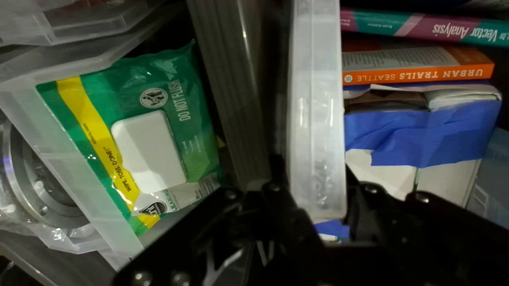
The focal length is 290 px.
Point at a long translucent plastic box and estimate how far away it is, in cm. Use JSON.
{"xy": [316, 111], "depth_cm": 14.3}
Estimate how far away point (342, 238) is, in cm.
38.2
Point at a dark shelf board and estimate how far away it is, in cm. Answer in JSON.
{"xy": [235, 91], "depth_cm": 16.2}
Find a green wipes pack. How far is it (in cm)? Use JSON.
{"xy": [151, 135], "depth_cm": 34.1}
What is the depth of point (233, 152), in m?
0.192
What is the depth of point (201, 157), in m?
0.387
